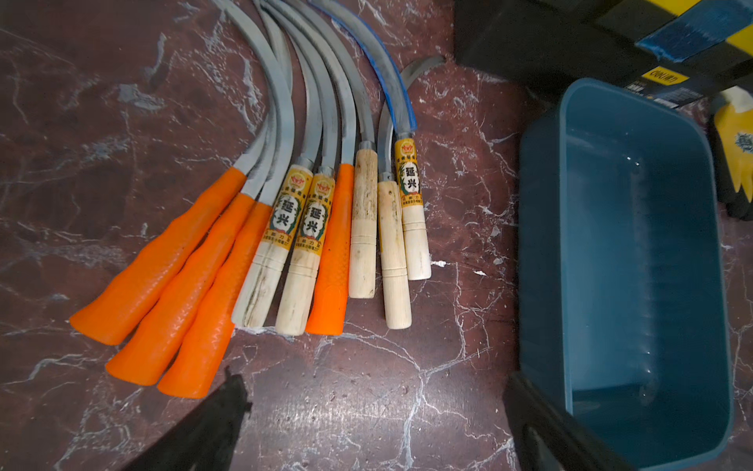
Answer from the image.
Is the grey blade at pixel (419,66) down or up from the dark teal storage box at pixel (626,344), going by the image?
Up.
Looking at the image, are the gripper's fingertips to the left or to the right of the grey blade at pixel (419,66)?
Left.
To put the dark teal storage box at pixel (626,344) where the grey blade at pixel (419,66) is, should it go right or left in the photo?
Left.
